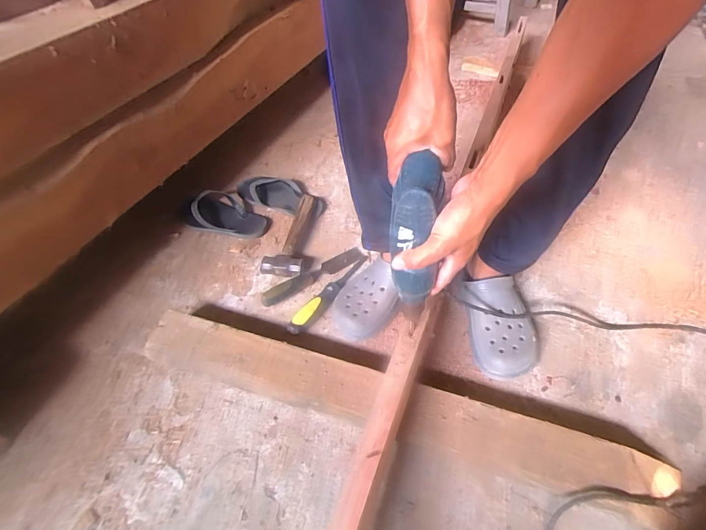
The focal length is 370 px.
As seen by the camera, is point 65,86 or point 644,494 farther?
point 65,86

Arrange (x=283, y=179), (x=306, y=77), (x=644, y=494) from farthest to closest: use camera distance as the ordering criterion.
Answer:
(x=306, y=77) → (x=283, y=179) → (x=644, y=494)

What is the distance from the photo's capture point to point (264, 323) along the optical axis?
74.2cm

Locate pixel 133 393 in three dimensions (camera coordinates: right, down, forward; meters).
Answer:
(-0.390, 0.228, 0.695)

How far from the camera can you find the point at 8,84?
564 mm

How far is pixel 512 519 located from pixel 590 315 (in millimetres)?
396

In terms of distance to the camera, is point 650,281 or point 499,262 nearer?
point 499,262

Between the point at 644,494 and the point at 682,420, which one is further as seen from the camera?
the point at 682,420

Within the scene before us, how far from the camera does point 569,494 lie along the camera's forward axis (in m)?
0.49

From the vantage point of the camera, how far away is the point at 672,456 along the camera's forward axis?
0.53m

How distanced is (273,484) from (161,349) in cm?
30.9

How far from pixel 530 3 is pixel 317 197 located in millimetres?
1750

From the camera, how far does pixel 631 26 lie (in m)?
0.24

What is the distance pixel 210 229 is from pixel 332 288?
1.194 ft

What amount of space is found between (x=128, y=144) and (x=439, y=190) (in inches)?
26.39

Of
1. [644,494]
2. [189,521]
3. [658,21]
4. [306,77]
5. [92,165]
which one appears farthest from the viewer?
[306,77]

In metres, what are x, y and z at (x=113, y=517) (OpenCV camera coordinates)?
(-0.347, 0.366, 0.574)

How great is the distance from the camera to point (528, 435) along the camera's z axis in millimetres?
534

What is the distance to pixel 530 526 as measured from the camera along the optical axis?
1.643 feet

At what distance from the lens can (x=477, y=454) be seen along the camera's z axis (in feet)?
1.75

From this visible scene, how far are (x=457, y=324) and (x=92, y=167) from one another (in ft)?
2.44

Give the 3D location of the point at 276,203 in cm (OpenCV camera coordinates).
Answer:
(-19.7, -16.2, 97.3)

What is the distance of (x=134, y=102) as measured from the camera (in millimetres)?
742
